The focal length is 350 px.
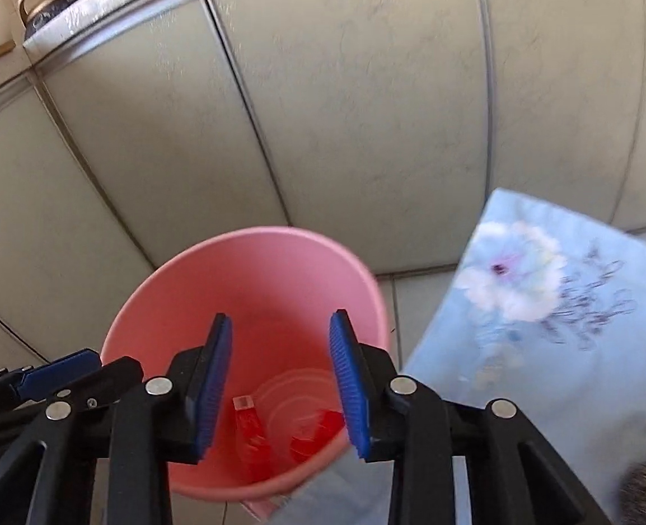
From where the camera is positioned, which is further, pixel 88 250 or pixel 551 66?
pixel 88 250

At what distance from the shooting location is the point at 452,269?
75.8cm

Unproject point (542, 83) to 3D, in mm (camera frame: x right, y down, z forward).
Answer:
(380, -281, 432)

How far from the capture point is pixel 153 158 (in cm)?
55.8

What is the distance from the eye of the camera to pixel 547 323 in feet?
0.610

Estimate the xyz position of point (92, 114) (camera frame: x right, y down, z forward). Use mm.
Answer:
(-415, -266, 482)

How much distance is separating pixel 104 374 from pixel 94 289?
56.9 centimetres

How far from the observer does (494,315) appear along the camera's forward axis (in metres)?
0.199

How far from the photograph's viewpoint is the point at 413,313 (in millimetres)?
705

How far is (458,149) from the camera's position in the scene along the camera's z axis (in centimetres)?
54.0

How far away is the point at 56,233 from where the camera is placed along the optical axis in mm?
487

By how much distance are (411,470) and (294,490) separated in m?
0.128

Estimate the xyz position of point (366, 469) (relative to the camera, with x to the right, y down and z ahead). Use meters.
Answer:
(0.026, 0.107, 0.154)

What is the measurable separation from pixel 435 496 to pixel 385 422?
0.084 ft

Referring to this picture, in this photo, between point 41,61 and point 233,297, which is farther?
point 41,61

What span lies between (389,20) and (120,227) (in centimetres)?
67.3

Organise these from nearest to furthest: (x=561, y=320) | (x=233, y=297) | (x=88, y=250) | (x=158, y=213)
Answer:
(x=561, y=320)
(x=233, y=297)
(x=88, y=250)
(x=158, y=213)

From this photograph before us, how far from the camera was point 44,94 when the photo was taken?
427mm

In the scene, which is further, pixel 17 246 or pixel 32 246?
pixel 32 246

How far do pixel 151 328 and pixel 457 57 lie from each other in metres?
0.532

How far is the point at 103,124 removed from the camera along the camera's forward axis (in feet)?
1.638

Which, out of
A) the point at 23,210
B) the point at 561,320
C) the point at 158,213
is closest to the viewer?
the point at 561,320
